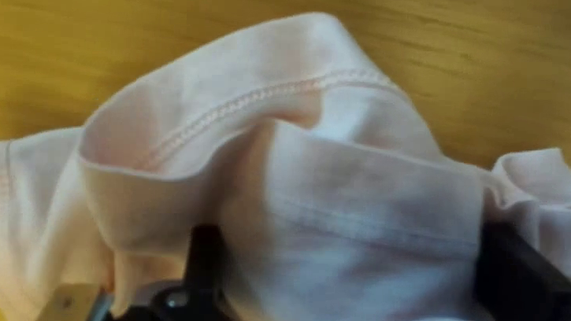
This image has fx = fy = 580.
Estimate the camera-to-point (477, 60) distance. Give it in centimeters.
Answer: 16.5 cm
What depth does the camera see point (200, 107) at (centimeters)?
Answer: 14.8 cm
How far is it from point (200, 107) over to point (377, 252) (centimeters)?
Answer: 5.7 cm
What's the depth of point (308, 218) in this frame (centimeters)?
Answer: 14.1 cm
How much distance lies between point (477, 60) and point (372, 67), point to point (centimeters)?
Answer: 3.6 cm
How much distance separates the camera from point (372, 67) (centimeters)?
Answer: 14.8 cm
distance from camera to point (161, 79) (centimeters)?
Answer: 15.0 cm
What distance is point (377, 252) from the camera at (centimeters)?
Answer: 14.0 cm
